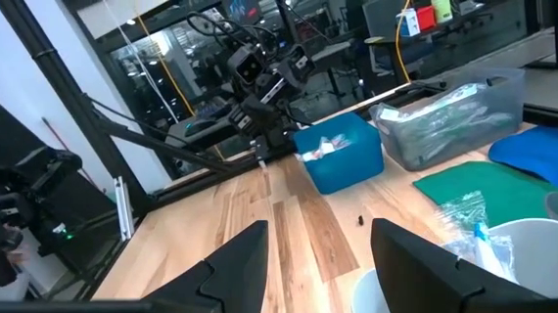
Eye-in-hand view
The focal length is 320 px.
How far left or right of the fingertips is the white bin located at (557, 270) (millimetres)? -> right 154 mm
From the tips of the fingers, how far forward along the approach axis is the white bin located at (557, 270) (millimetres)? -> about 67 mm
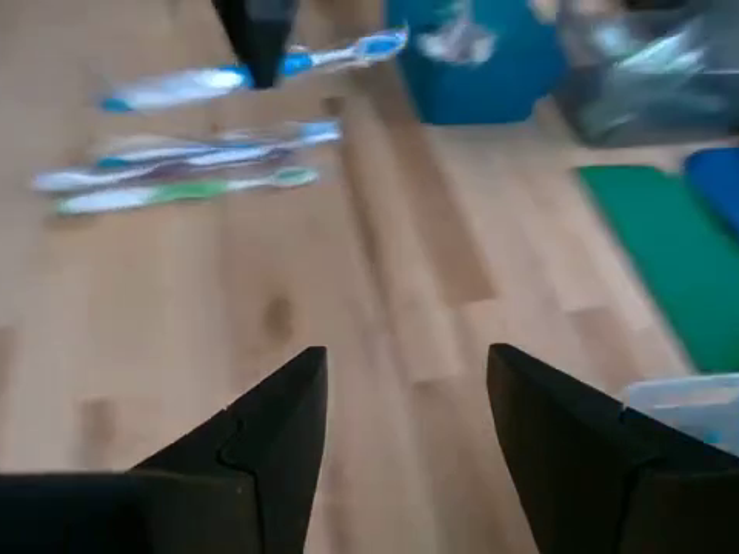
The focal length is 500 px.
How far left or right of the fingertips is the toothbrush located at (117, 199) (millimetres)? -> left 191 mm
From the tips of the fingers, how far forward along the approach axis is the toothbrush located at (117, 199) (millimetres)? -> about 256 mm
